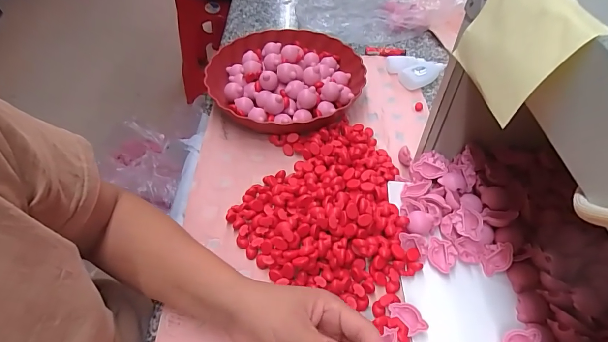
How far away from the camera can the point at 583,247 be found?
14.22 inches

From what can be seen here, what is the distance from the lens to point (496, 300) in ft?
1.152

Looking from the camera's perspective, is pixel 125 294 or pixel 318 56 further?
pixel 318 56

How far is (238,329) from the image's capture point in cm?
27.7

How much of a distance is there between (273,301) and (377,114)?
0.361 m

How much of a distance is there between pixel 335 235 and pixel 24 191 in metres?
0.279

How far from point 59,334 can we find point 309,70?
438mm

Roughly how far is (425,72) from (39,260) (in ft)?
1.847

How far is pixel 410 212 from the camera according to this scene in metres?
0.405

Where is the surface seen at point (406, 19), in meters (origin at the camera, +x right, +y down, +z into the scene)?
(0.197, -0.292, 0.675)

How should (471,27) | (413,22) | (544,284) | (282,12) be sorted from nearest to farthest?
(471,27)
(544,284)
(413,22)
(282,12)

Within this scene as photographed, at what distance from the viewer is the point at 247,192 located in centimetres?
44.1

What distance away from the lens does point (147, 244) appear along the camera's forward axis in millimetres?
350

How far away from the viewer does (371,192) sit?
416 mm

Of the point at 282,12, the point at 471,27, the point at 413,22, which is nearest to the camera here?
the point at 471,27

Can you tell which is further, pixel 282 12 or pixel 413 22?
pixel 282 12

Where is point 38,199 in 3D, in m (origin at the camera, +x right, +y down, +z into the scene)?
(-0.198, 0.021, 0.263)

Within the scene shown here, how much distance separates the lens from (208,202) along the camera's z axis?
444 millimetres

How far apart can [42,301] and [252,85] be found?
1.302 feet

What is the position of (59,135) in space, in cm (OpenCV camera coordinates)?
(-21.8, -3.2, 31.5)

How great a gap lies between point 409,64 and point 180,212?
437mm

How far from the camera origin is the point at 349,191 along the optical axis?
1.371 feet

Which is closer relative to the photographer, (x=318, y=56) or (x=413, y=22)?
(x=318, y=56)
